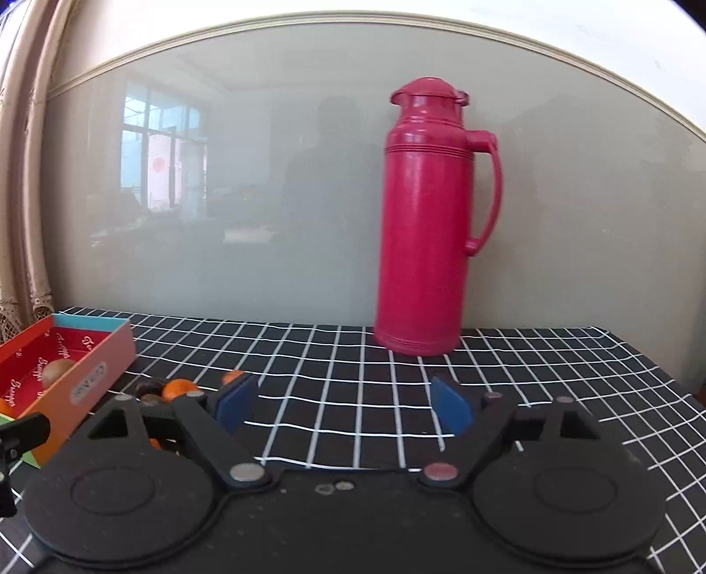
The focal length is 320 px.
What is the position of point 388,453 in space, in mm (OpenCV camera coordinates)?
(37, 134, 263)

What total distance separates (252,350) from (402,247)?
0.812 feet

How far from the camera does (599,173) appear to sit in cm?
45.9

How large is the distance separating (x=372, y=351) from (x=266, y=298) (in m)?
0.217

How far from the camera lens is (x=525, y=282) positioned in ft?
1.729

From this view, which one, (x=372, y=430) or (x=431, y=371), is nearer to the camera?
(x=372, y=430)

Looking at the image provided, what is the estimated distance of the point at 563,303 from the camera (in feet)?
1.741

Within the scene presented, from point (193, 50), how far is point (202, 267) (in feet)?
1.408

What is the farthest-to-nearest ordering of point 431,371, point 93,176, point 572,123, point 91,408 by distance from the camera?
point 93,176 > point 572,123 > point 431,371 > point 91,408

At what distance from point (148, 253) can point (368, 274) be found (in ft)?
1.386

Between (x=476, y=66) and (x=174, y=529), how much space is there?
0.638 m

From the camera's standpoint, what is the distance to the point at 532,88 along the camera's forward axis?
42.9 centimetres

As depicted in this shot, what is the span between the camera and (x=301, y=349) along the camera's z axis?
0.453 metres

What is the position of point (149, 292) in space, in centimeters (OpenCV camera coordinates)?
(-39.1, -1.4, 57.1)

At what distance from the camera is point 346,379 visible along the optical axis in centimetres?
38.3

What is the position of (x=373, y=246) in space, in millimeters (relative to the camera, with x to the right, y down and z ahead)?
(44, -86, 528)

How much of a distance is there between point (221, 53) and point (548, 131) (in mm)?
606

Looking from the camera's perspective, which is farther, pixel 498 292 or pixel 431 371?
pixel 498 292

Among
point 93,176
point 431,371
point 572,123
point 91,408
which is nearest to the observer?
point 91,408

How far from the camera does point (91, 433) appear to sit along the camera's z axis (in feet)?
0.201

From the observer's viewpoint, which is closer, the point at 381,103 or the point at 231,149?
the point at 381,103

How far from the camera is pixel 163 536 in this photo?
0.035 meters

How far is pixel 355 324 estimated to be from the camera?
563 millimetres
